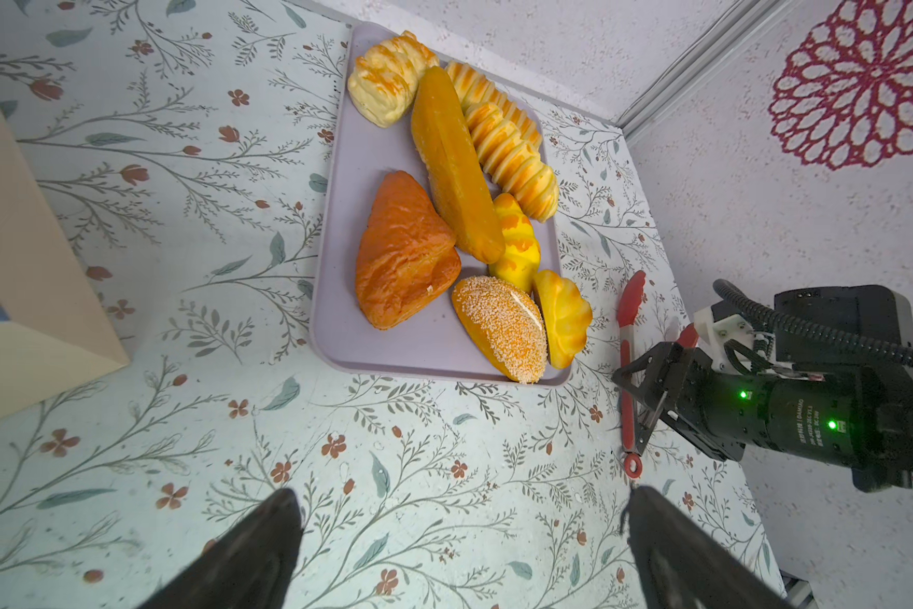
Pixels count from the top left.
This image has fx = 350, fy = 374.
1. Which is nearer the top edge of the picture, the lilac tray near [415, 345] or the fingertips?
The lilac tray near [415, 345]
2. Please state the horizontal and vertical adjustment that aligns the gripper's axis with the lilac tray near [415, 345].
Left: 1.7 inches / down: 3.1 inches
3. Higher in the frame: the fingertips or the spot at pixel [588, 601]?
The fingertips
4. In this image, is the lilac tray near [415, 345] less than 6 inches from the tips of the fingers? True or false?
False
